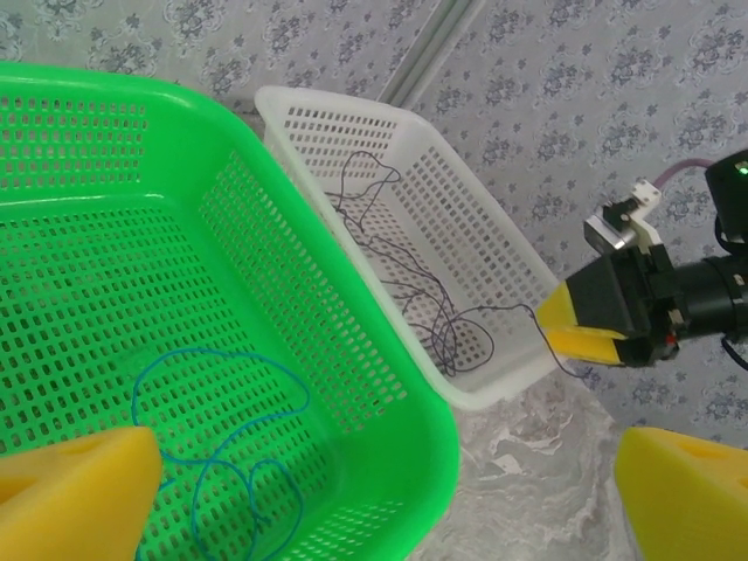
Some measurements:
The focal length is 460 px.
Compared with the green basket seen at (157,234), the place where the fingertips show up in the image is lower.
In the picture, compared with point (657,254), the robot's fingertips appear lower.
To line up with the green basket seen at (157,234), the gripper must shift left.
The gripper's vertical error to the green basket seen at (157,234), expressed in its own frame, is 6 cm down.
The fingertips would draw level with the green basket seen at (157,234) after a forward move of 29 cm.
